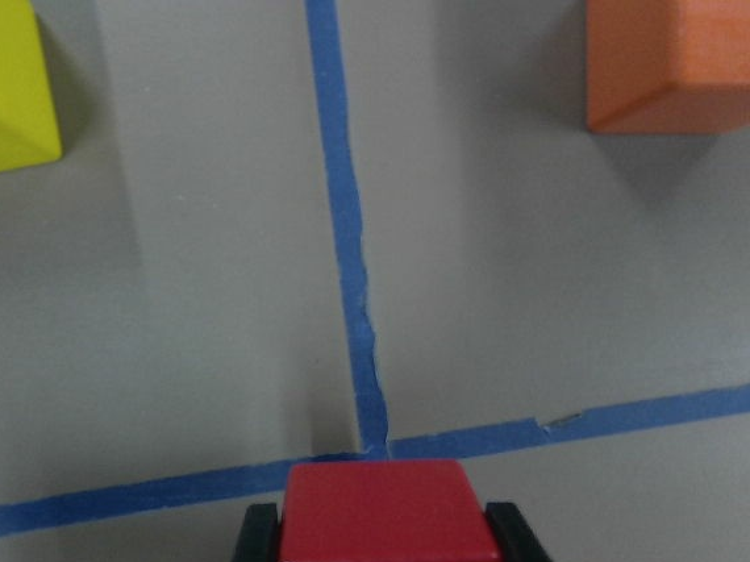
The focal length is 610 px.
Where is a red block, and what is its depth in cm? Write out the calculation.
Pixel: (384, 538)
Opposite edges: (282, 546), (495, 546)
Apparent size = 495 - 282 = 213 px
Real size: about 4.7 cm
Distance from the camera = focal length * real size / apparent size = 610 * 4.7 / 213 = 13.5 cm
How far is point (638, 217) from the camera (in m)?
0.20
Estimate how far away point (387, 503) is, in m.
0.15
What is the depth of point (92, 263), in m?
0.19
